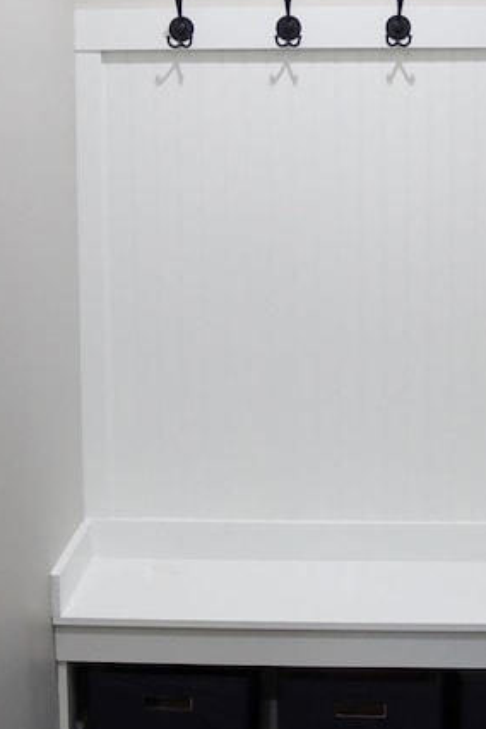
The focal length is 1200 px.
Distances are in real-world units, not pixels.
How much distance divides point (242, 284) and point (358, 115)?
0.45 m

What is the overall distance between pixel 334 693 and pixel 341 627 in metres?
0.17

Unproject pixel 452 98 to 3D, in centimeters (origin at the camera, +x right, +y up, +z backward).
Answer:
(46, 58, -258)

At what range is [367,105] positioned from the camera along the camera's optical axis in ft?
8.50

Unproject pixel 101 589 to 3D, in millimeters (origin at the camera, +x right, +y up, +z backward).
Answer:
(-300, -475, -2609)

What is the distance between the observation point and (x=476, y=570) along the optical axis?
2.70 meters

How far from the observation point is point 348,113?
2.60 m

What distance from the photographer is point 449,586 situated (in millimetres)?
2615

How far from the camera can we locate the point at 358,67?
2.58 metres

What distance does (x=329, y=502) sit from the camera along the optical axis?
2.75 metres

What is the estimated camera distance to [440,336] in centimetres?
267

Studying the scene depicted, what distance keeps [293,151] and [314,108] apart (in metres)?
0.10

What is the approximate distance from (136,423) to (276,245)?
51cm

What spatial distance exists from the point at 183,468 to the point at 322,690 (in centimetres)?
57

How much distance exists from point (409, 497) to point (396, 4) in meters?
1.09

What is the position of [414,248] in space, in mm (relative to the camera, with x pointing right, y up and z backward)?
(380, 256, -2641)

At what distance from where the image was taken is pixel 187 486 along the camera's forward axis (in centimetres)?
276

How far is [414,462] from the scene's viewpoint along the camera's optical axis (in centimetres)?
272
